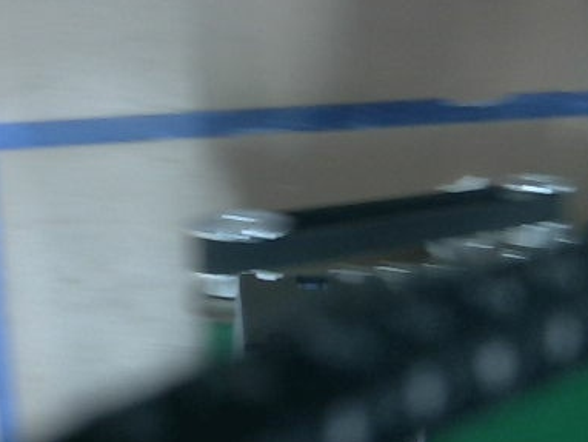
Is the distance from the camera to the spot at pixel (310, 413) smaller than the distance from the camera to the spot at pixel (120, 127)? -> Yes
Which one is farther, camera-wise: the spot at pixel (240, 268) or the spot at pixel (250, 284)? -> spot at pixel (240, 268)
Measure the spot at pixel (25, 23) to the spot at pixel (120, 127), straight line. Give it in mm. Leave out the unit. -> 49
